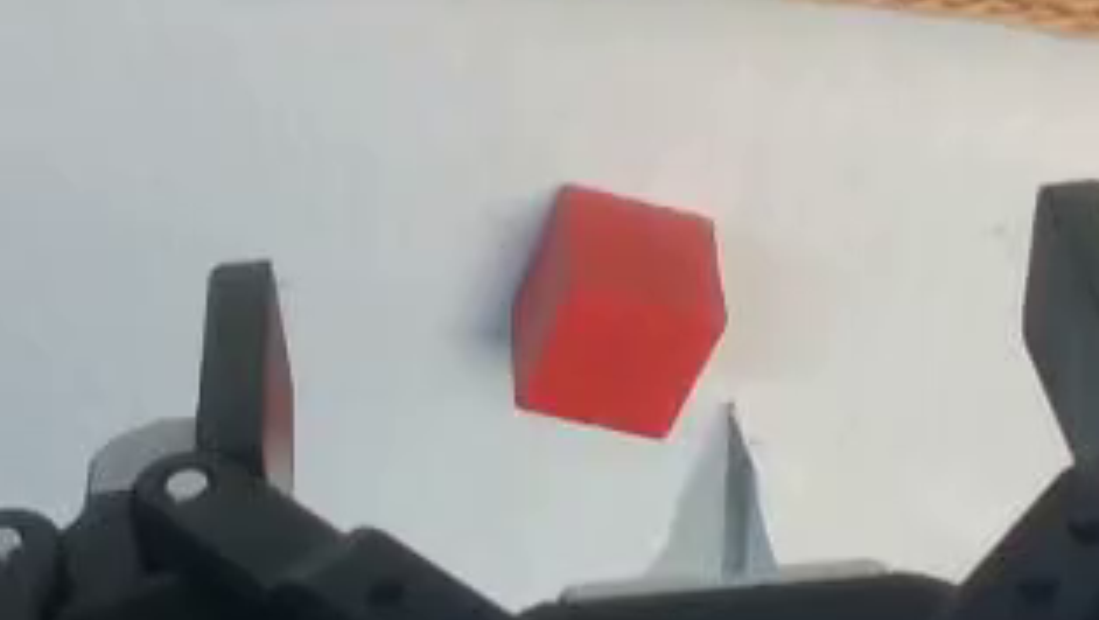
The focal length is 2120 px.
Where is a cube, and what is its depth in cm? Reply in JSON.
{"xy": [617, 310], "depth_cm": 60.1}
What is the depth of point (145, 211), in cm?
64.7
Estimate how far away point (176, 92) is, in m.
0.617
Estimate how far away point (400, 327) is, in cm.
67.6
